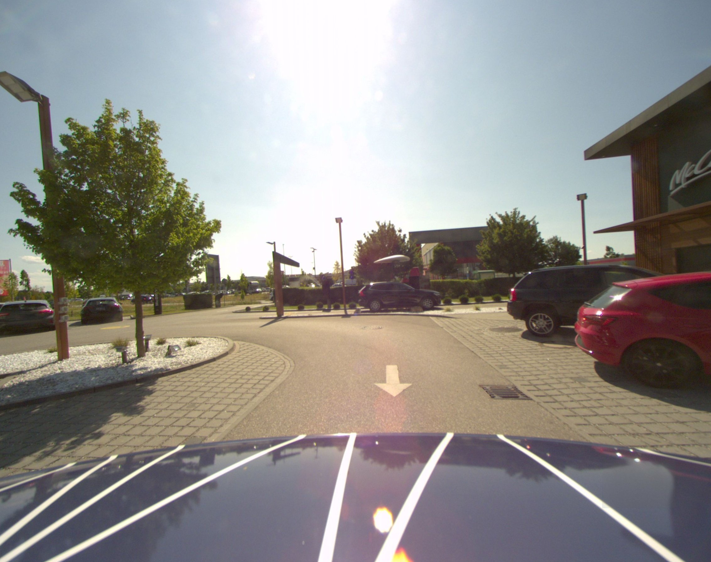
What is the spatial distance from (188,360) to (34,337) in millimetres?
11271

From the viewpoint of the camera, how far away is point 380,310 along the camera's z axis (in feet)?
51.6

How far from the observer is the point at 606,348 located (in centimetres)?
394

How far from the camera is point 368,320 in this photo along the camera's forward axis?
41.3 ft

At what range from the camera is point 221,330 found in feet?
37.7

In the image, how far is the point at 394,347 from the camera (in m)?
7.38

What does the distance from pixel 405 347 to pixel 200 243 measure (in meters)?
5.36

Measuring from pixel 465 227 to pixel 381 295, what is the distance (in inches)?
1945

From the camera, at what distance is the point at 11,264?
32.3 m

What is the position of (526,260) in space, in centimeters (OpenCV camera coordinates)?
(1219, -144, 2059)

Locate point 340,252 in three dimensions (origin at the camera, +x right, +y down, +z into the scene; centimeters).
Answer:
(-98, -183, 1905)

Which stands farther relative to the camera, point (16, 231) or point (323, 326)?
point (323, 326)

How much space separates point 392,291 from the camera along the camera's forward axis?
51.8 feet

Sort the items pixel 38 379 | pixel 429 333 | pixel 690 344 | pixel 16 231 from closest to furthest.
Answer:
pixel 690 344
pixel 16 231
pixel 38 379
pixel 429 333

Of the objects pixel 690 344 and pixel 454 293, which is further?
pixel 454 293

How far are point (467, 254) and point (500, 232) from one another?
39444 millimetres

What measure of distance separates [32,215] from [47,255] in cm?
95

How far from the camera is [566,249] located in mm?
49620

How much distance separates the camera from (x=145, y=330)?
12.6 meters

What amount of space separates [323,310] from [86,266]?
45.7 feet

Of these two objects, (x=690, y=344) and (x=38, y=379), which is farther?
(x=38, y=379)

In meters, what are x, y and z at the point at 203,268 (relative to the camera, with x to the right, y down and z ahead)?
(-3.70, -0.29, 6.95)

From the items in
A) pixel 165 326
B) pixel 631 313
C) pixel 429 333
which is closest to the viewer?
pixel 631 313
